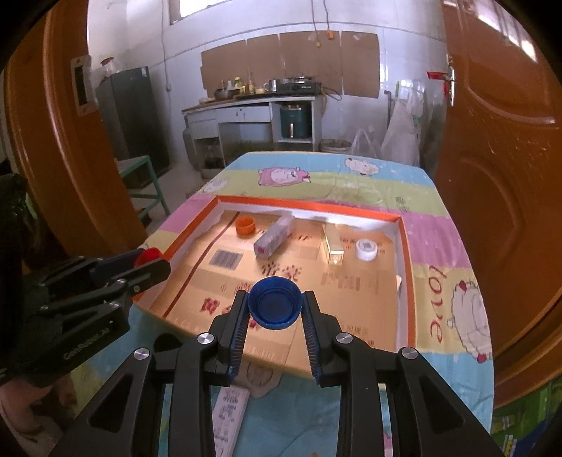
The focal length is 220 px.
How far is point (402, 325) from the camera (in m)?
0.184
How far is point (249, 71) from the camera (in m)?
1.657
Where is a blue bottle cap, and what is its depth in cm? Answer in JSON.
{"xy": [274, 298], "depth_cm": 12.0}
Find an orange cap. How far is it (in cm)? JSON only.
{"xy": [244, 223], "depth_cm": 33.6}
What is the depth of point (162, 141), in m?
2.338
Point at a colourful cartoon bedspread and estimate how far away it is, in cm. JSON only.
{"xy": [295, 419], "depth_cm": 13.7}
